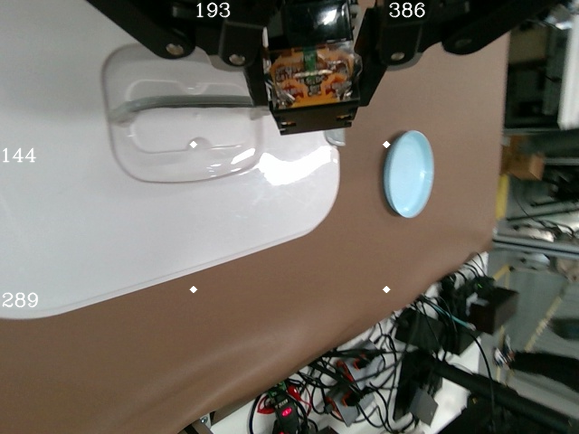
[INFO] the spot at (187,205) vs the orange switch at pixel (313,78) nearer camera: The orange switch at pixel (313,78).
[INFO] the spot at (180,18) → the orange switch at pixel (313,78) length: 4.9 cm.
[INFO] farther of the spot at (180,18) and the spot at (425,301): The spot at (425,301).
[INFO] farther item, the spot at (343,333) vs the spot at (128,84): The spot at (343,333).
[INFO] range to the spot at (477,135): 100.1 cm.
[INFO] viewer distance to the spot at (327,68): 12.7 cm.
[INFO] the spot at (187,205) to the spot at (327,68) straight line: 17.0 cm.
